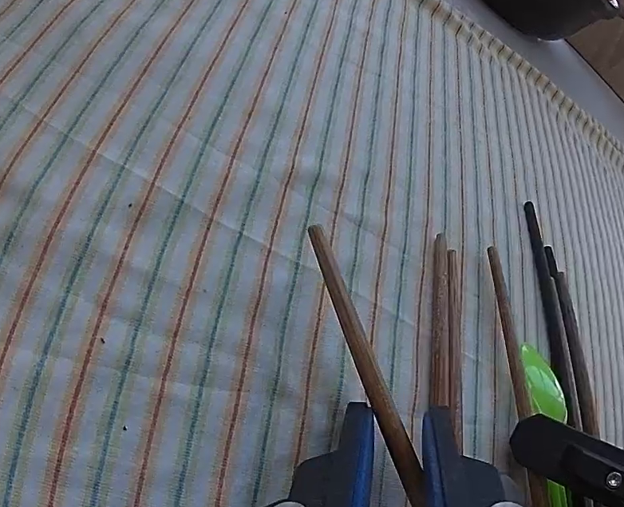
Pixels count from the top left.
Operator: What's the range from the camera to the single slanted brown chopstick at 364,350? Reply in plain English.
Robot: It's roughly 0.124 metres from the lens.
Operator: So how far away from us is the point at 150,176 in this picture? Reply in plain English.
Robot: The depth is 0.127 metres.
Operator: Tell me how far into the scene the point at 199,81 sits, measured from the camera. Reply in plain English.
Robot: Estimated at 0.148 metres.
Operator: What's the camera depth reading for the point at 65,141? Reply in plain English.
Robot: Roughly 0.117 metres.
